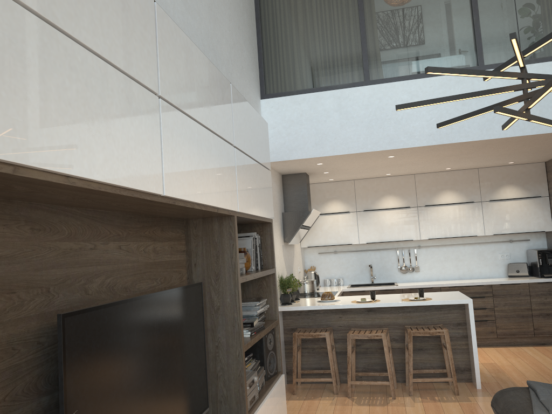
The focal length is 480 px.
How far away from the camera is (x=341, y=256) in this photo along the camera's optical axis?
731 centimetres

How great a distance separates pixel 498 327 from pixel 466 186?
1930 millimetres

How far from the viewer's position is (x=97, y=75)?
1436 millimetres

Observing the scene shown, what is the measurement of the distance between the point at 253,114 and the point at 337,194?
12.8 ft

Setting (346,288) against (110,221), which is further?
(346,288)

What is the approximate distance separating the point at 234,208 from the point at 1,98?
1736 millimetres

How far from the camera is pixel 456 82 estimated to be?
482 centimetres

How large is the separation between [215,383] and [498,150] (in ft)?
13.8

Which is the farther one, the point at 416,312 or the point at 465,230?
the point at 465,230

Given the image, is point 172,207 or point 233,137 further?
point 233,137

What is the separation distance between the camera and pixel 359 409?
4.24 meters

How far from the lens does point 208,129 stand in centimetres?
243

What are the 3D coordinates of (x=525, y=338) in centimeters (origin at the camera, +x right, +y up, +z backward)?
(324, -170, -621)

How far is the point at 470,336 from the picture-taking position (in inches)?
184

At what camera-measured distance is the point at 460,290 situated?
6374mm

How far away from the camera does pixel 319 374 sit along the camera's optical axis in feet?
16.8

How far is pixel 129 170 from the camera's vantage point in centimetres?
158

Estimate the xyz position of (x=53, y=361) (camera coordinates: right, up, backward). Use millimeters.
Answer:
(-757, -528, -1628)

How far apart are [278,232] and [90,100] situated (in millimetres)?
4294

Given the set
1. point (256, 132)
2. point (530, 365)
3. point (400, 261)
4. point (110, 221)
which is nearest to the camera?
point (110, 221)

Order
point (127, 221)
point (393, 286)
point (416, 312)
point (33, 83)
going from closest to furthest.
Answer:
point (33, 83) → point (127, 221) → point (416, 312) → point (393, 286)

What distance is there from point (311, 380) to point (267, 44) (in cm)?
361

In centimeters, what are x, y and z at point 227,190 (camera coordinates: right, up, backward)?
(-26, 9, -262)
